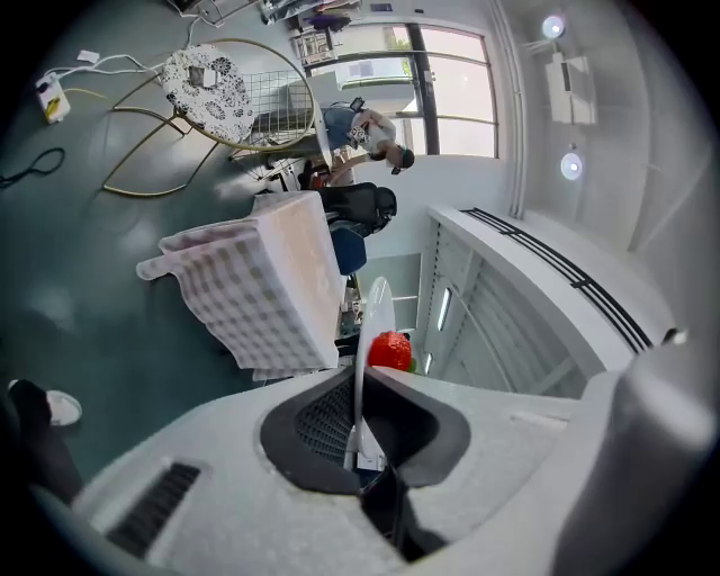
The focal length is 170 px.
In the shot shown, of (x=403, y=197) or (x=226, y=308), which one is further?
(x=403, y=197)

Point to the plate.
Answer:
(377, 300)

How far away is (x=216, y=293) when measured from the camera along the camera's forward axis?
1.393ft

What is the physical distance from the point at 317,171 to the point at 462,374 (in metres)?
4.435

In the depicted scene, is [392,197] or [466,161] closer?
[392,197]

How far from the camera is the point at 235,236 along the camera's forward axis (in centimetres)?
32.8

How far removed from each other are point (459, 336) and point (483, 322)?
1.108 metres

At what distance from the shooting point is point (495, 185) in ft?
10.833

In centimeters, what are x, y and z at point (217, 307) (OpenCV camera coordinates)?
(-46.7, 7.4, 45.9)

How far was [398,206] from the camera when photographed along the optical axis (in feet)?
12.492

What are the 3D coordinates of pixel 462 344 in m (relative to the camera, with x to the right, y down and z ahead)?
(2.239, 1.310, 3.279)

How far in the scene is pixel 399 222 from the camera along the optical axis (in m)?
4.047

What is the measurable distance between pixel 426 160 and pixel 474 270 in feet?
8.727

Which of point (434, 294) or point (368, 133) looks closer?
point (368, 133)

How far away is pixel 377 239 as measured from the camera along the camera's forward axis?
170.39 inches

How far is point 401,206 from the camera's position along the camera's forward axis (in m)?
3.808

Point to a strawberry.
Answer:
(388,351)

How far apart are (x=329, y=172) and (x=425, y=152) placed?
3.428 m

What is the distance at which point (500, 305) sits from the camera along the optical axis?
2.054 m
